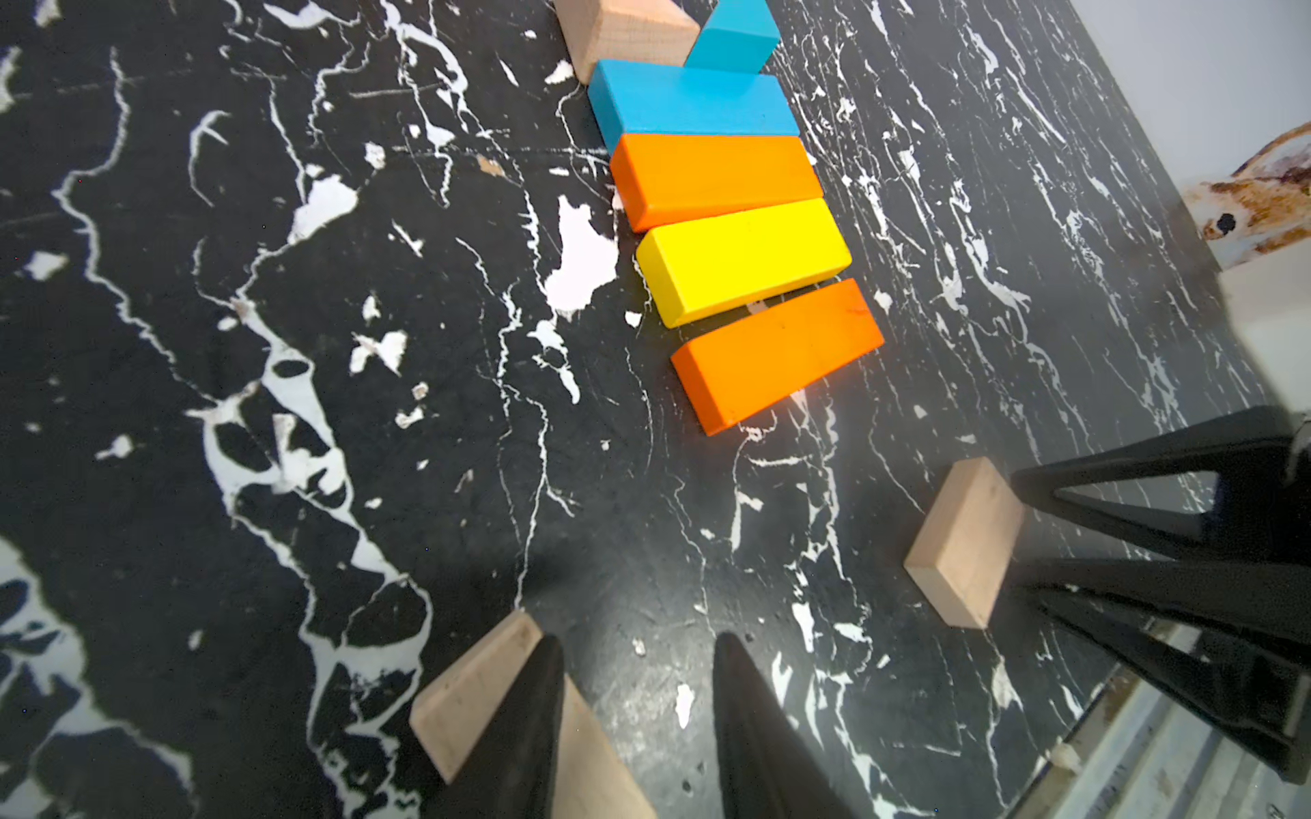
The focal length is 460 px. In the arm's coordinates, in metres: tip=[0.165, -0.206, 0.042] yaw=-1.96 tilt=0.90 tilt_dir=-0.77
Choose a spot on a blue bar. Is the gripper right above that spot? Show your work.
Blue bar: pixel (644, 97)
Going straight down, the gripper lands at: (589, 638)
Error right in the picture ~ 0.009 m
Error up in the picture ~ 0.169 m
Picture right, in the arm's axes = (cos(yaw), sin(yaw)) = (cos(-1.96), sin(-1.96)) = (-0.379, -0.925)
Picture up, in the arm's axes = (-sin(yaw), cos(yaw)) = (0.925, -0.379)
Move = error right * picture right + error up * picture up = 0.009 * (-0.379, -0.925) + 0.169 * (0.925, -0.379) = (0.153, -0.072) m
Target = tip + move = (0.165, -0.206) + (0.153, -0.072) = (0.318, -0.278) m
Length of the move = sqrt(0.153**2 + (-0.072)**2) = 0.169 m
Lined up (within 0.02 m)? 0.169 >= 0.02, so no
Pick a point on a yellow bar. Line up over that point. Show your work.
Yellow bar: pixel (717, 263)
Going straight down, the gripper lands at: (589, 638)
Error right in the picture ~ 0.037 m
Error up in the picture ~ 0.111 m
Picture right, in the arm's axes = (cos(yaw), sin(yaw)) = (cos(-1.96), sin(-1.96)) = (-0.379, -0.925)
Picture up, in the arm's axes = (-sin(yaw), cos(yaw)) = (0.925, -0.379)
Move = error right * picture right + error up * picture up = 0.037 * (-0.379, -0.925) + 0.111 * (0.925, -0.379) = (0.089, -0.076) m
Target = tip + move = (0.165, -0.206) + (0.089, -0.076) = (0.254, -0.282) m
Length of the move = sqrt(0.089**2 + (-0.076)**2) = 0.117 m
Lined up before moving (within 0.02 m)? 0.117 >= 0.02, so no
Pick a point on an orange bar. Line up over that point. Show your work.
Orange bar: pixel (739, 368)
Going straight down, the gripper lands at: (589, 638)
Error right in the picture ~ 0.044 m
Error up in the picture ~ 0.075 m
Picture right, in the arm's axes = (cos(yaw), sin(yaw)) = (cos(-1.96), sin(-1.96)) = (-0.379, -0.925)
Picture up, in the arm's axes = (-sin(yaw), cos(yaw)) = (0.925, -0.379)
Move = error right * picture right + error up * picture up = 0.044 * (-0.379, -0.925) + 0.075 * (0.925, -0.379) = (0.053, -0.069) m
Target = tip + move = (0.165, -0.206) + (0.053, -0.069) = (0.218, -0.275) m
Length of the move = sqrt(0.053**2 + (-0.069)**2) = 0.087 m
Lined up before moving (within 0.02 m)? 0.087 >= 0.02, so no
